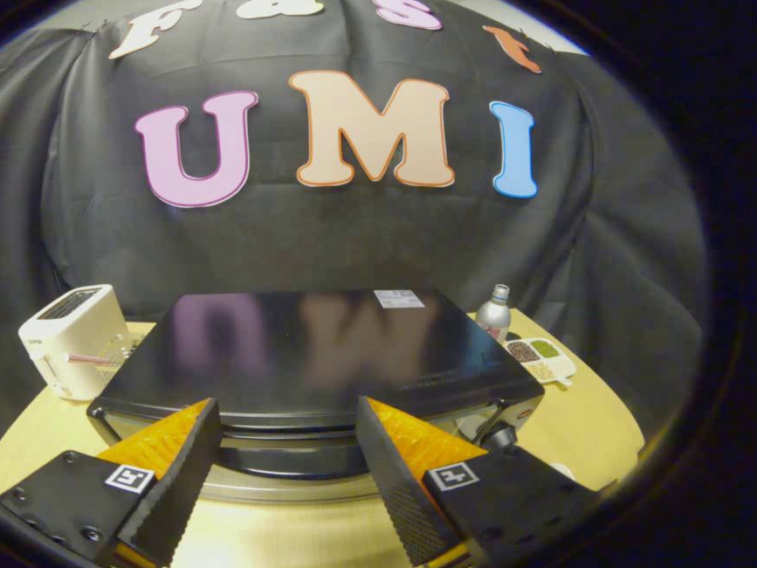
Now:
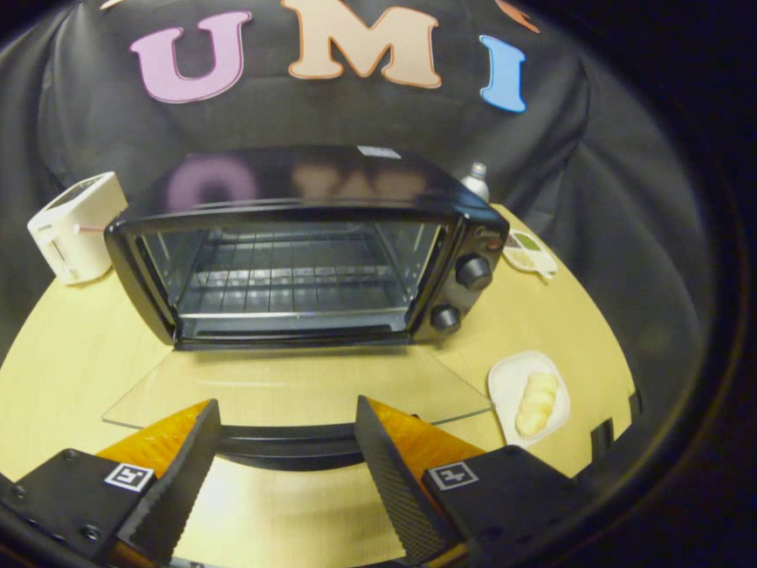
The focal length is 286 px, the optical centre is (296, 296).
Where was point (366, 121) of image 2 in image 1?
[377, 235]
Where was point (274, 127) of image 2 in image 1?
[282, 243]
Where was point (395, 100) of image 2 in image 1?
[408, 205]
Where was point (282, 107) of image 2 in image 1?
[290, 221]
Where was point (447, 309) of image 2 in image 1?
hidden
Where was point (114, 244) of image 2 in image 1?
[97, 426]
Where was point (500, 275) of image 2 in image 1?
hidden
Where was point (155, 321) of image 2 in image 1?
hidden
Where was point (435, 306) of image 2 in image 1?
hidden
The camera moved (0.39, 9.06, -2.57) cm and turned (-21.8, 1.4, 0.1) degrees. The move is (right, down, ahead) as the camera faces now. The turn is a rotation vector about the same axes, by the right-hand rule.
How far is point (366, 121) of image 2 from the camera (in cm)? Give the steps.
Same point in image 1: (377, 235)
Lens distortion: too large to triangulate
Depth by eye ~ 51.6 cm
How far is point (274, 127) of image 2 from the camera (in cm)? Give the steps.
Same point in image 1: (282, 243)
Lens distortion: too large to triangulate
Depth by eye ~ 53.7 cm
